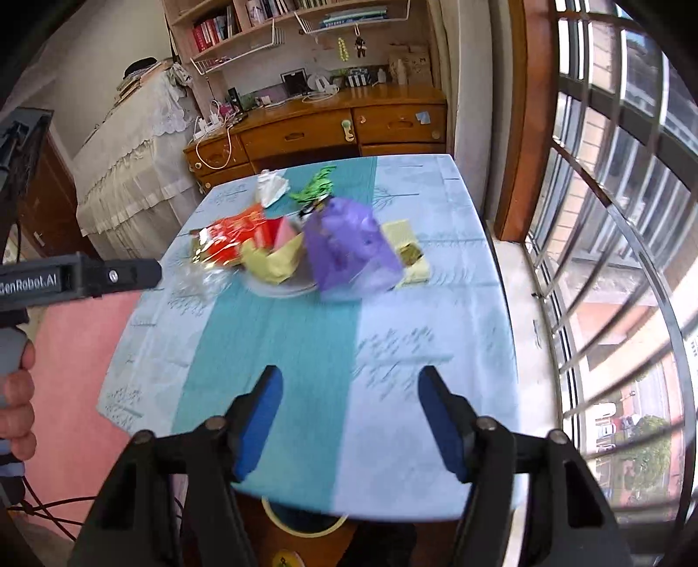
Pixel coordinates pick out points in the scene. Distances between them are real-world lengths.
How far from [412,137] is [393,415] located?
94.0 centimetres

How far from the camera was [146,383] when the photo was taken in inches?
12.28

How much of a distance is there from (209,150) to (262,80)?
21.24 inches

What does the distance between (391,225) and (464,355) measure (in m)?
0.20

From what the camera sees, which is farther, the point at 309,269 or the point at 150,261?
the point at 309,269

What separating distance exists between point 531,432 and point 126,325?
0.92m

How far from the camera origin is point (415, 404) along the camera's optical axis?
0.813 feet

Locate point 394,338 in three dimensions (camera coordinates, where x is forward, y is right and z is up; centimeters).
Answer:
(29.6, 4.8, -4.4)

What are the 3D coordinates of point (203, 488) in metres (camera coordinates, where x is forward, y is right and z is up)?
(0.047, -0.038, -0.048)

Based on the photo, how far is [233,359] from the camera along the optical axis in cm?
31.5

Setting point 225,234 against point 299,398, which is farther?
point 225,234

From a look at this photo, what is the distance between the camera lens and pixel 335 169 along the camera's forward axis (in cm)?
55.8

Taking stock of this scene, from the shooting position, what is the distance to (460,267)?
33.8 centimetres

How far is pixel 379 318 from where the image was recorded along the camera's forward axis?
315 millimetres

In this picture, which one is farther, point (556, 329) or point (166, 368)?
point (556, 329)

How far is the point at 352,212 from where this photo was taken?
320mm

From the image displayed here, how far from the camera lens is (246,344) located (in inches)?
12.81

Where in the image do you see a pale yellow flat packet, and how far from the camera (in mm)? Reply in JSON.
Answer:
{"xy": [408, 251], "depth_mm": 329}
